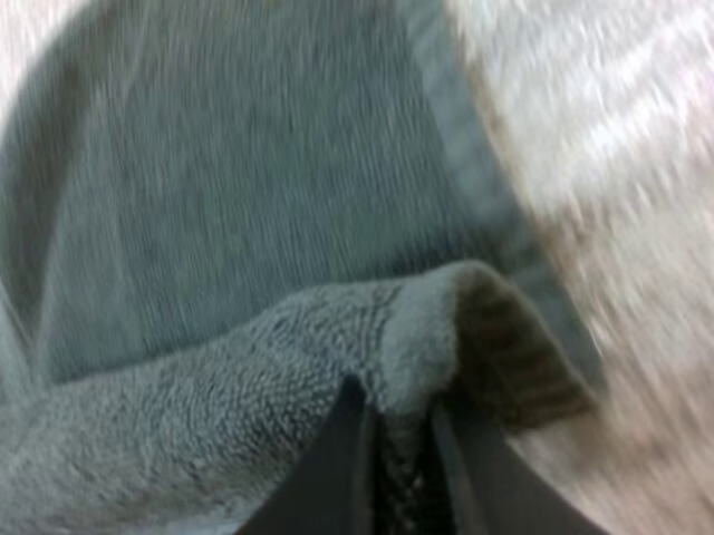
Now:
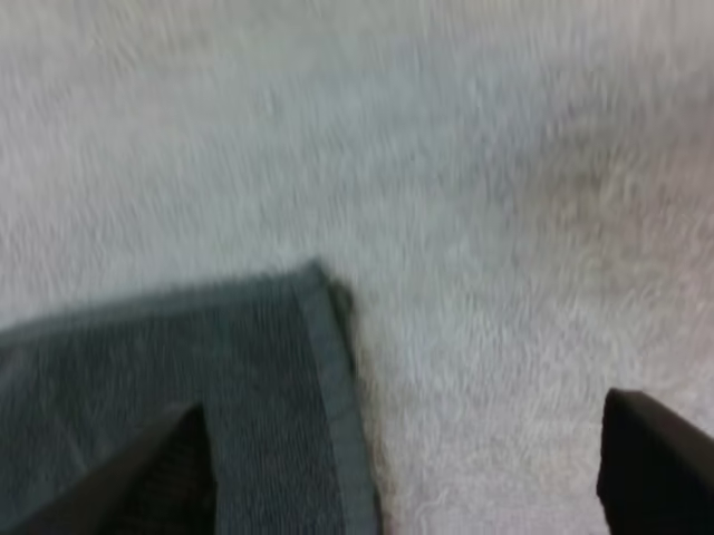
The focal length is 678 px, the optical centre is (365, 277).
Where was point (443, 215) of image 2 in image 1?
out of view
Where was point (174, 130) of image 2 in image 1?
out of view
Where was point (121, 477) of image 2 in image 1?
on the gripper
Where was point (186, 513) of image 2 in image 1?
on the gripper
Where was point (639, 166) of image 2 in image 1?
out of view
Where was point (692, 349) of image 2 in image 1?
out of view
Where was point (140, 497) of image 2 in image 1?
on the gripper
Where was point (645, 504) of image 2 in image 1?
on the gripper
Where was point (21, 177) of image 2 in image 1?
out of view
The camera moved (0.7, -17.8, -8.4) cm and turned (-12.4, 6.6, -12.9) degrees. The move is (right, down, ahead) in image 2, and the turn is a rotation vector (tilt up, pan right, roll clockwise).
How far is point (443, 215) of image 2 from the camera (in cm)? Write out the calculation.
In image 1: out of view, so can't triangulate
Depth by eye ≈ 21.8 cm
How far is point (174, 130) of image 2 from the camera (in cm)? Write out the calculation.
In image 1: out of view, so can't triangulate
Depth by eye ≈ 26.5 cm
